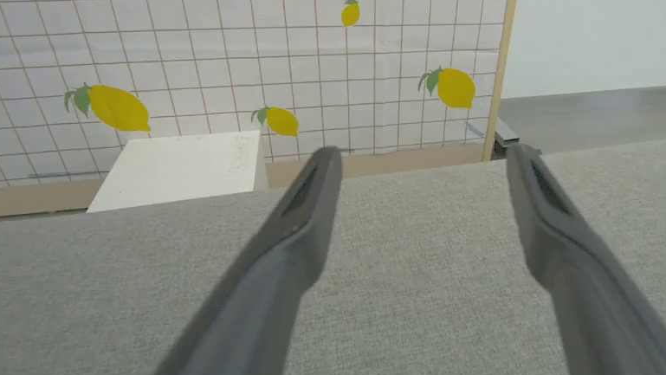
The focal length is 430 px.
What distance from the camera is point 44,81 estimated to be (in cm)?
71.6

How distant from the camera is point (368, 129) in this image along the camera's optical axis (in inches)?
32.45

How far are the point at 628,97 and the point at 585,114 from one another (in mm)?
183

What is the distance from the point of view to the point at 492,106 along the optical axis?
819mm

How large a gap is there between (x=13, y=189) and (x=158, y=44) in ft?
1.27

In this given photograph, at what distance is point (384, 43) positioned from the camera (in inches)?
28.38

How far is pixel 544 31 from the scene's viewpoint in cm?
91.8

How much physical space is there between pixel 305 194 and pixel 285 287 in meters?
0.02

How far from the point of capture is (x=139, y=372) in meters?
0.20

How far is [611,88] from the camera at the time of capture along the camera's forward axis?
3.418ft

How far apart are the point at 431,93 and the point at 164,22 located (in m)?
0.47

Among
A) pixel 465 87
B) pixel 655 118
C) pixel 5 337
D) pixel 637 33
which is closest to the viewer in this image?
pixel 5 337

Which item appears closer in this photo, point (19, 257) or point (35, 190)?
point (19, 257)

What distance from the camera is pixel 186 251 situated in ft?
0.87

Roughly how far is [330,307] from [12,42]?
70.9 centimetres

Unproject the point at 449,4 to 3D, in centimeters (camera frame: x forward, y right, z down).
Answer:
(68.5, 19.9, -31.9)

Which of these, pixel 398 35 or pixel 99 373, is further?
pixel 398 35

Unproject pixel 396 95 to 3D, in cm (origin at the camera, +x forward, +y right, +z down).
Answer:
(78.4, 11.7, -17.5)

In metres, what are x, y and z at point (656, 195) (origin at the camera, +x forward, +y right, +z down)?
(0.273, 0.231, 0.008)

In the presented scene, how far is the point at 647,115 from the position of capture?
1040 mm

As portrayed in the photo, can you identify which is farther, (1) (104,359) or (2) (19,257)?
(2) (19,257)

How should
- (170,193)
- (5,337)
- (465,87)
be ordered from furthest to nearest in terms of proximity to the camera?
(465,87) → (170,193) → (5,337)

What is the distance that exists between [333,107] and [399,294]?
0.60m
